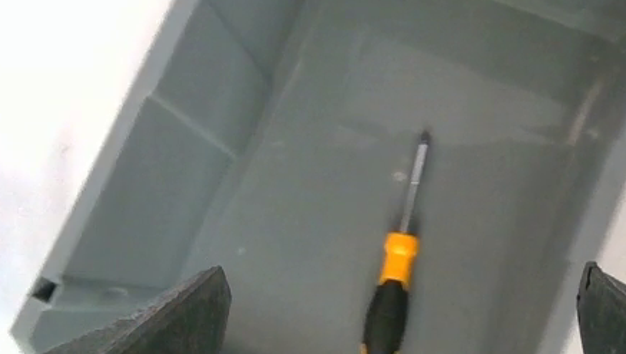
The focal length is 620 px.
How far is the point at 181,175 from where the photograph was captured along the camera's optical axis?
0.46 meters

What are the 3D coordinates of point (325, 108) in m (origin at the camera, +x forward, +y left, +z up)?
(0.533, -0.013, 0.058)

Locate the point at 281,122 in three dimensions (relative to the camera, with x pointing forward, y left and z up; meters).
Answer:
(0.538, 0.024, 0.045)

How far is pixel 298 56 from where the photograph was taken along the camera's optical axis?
545 mm

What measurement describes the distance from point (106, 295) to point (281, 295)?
0.14m

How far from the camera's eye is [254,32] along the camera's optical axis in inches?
18.87

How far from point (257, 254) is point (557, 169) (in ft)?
0.83

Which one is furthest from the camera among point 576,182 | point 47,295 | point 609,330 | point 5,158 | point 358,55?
point 5,158

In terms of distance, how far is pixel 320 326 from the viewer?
0.49 metres

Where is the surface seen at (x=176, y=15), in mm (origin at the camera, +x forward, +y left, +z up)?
(401, 81, 98)

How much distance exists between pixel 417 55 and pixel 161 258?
0.866ft

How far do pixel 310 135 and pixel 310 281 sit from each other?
12.3 centimetres

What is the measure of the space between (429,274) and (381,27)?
21.6 cm

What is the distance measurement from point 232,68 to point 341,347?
8.98 inches

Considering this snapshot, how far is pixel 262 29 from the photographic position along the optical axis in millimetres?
490

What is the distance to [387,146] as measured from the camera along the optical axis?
1.684 ft

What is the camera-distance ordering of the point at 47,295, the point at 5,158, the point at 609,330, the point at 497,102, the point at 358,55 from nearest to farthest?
1. the point at 609,330
2. the point at 47,295
3. the point at 497,102
4. the point at 358,55
5. the point at 5,158

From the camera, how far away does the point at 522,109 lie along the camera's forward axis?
49.4 cm

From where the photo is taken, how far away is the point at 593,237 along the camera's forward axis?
1.024 ft

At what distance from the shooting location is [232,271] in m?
0.52

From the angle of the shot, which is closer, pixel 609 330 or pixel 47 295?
pixel 609 330

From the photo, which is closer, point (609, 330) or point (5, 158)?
point (609, 330)

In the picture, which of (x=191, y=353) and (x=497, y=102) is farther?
(x=497, y=102)
